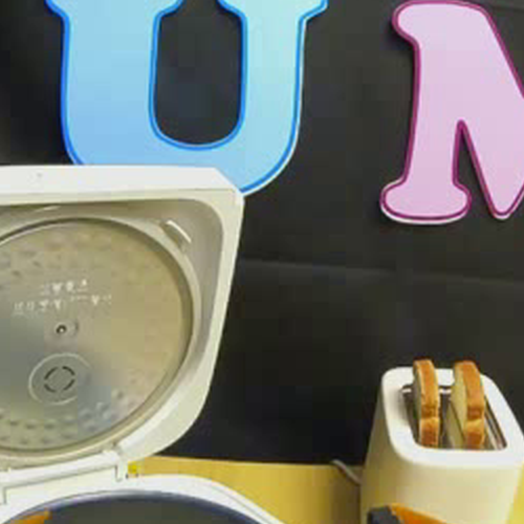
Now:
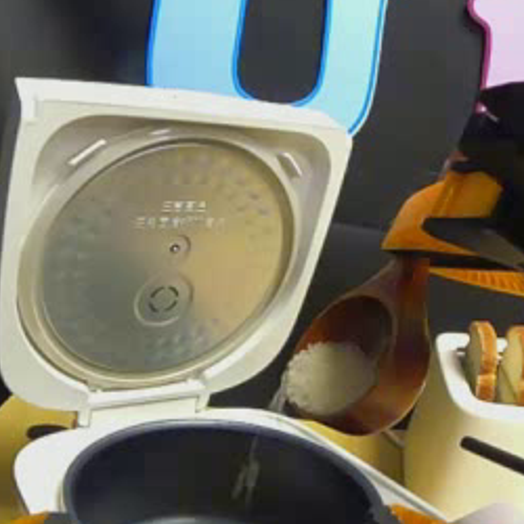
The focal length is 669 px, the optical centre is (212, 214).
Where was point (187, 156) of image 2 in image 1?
[60, 236]
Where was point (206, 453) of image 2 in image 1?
[130, 522]
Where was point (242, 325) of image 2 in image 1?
[152, 394]
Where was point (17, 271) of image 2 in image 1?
out of view
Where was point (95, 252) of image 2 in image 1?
out of view
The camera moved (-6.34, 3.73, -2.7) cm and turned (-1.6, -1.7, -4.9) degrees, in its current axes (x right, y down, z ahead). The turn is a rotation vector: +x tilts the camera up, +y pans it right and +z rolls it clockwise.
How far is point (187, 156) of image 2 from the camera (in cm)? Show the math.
Match in image 1: (60, 236)
Lens distortion: too large to triangulate
Estimated depth ≈ 41.0 cm
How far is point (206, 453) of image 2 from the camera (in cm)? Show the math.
Match in image 1: (130, 522)
Lens distortion: too large to triangulate
Estimated depth ≈ 47.3 cm
